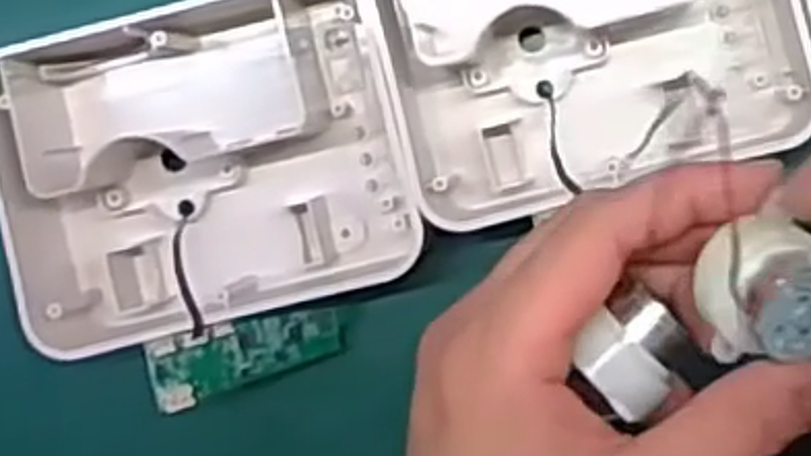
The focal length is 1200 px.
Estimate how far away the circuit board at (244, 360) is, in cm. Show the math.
Opposite edges: (150, 382), (345, 323)
True size ≈ 6.5 cm
Size in the image = √((345 - 150)² + (382 - 323)²) = 204 px
Distance from the camera = focal length × true size / size in the image = 1200 × 6.5 / 204 = 38.2 cm
